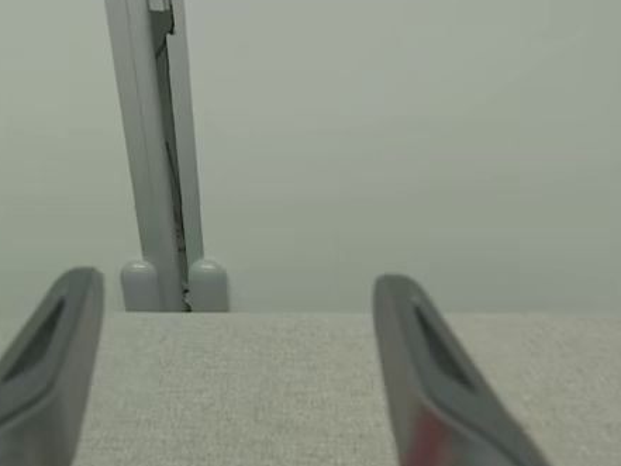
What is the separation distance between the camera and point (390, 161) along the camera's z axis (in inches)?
24.73

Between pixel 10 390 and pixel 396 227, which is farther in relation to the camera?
pixel 396 227

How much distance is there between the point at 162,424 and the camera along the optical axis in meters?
0.304

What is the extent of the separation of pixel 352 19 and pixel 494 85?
5.23 inches

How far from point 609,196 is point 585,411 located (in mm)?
366

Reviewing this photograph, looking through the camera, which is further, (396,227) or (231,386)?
(396,227)

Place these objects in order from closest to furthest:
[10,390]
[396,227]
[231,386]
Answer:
1. [10,390]
2. [231,386]
3. [396,227]

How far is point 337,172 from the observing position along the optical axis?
63.4cm

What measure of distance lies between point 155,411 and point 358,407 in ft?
0.311

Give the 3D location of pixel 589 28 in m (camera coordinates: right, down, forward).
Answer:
(0.220, -0.164, 0.573)

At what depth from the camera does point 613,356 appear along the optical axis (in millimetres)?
368

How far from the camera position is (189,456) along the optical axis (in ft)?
0.938

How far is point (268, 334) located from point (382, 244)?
303mm

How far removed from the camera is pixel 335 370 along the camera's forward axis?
0.349 m

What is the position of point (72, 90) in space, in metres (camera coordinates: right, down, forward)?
(-0.214, -0.128, 0.596)

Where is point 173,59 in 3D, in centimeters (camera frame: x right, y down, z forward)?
(-12.0, -15.1, 58.8)

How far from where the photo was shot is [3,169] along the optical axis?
0.631 m

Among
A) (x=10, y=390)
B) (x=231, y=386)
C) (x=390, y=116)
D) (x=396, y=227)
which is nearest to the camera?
(x=10, y=390)

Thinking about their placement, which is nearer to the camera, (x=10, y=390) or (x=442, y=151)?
(x=10, y=390)

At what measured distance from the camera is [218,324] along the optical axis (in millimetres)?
399

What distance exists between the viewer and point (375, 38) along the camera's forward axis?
22.71 inches

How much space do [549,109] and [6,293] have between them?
558 mm

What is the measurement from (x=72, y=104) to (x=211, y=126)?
0.417ft
